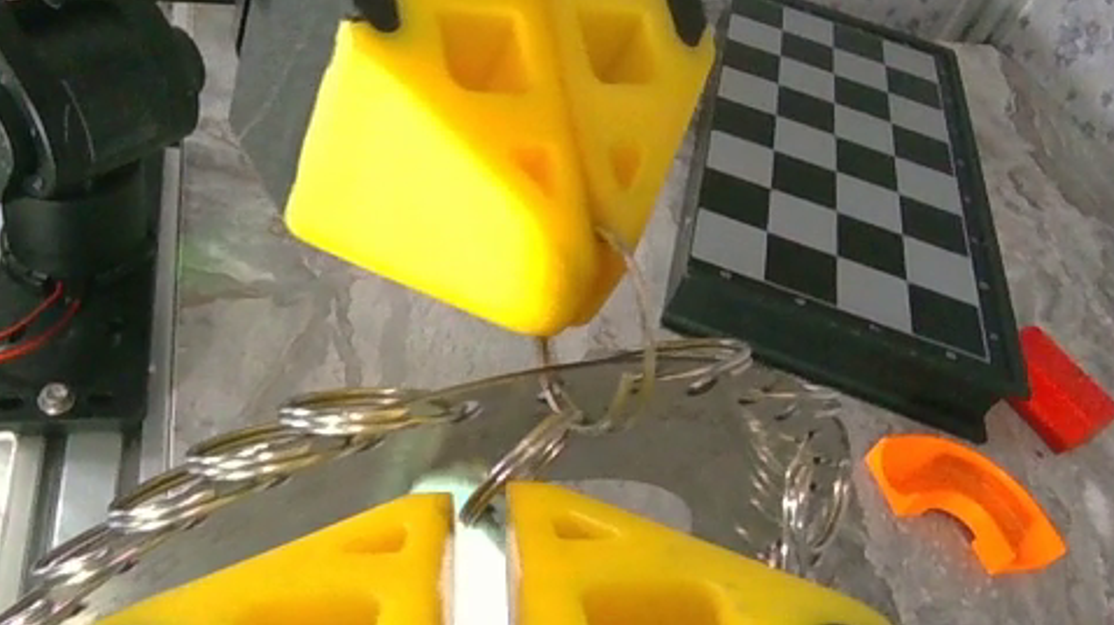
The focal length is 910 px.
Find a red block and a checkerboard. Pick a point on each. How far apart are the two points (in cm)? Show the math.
Red block: pixel (1066, 409), depth ≈ 47.0 cm
Checkerboard: pixel (837, 243), depth ≈ 50.7 cm
Offset in the image plane ≈ 13.5 cm
Depth offset = 50.7 - 47.0 = 3.7 cm
Total distance = sqrt(offset in the image plane^2 + depth offset^2) = sqrt(13.5^2 + 3.7^2) = 14.0 cm
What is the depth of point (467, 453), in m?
0.106
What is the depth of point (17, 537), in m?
0.344
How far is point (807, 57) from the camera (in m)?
0.658
